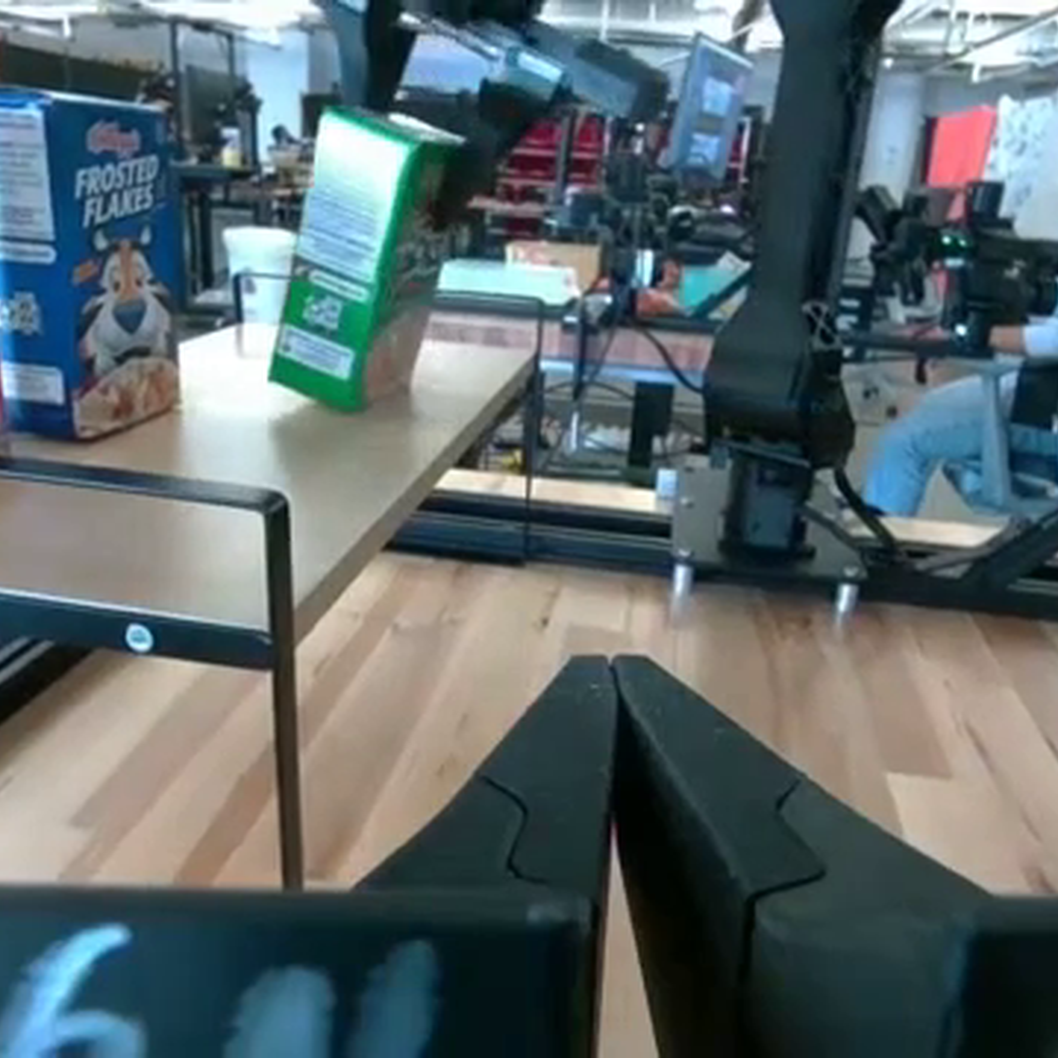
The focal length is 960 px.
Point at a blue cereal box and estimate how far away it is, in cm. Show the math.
Location: (72, 151)
Edge pixels: (65, 96), (105, 429)
Apparent size = sqrt((105 - 65)^2 + (429 - 96)^2) = 335 px
Physical size ≈ 11.6 cm
Depth = focal length * physical size / apparent size = 960 * 11.6 / 335 = 33.2 cm
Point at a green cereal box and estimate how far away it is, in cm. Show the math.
Location: (371, 245)
Edge pixels: (298, 248), (436, 276)
Apparent size = sqrt((436 - 298)^2 + (276 - 248)^2) = 141 px
Physical size ≈ 6.5 cm
Depth = focal length * physical size / apparent size = 960 * 6.5 / 141 = 44.3 cm
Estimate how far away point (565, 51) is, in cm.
38.8
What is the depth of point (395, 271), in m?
0.420
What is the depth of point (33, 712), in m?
0.452
